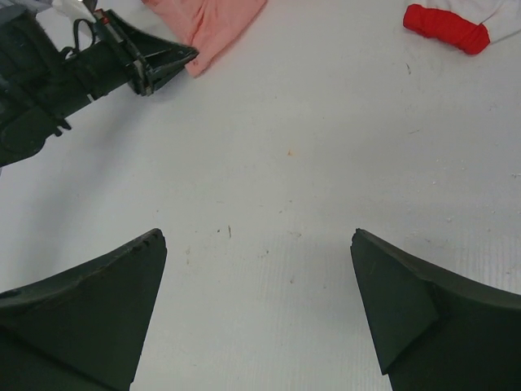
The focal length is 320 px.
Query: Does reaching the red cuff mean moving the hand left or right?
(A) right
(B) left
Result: A
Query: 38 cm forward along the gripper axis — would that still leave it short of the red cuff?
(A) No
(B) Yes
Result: A
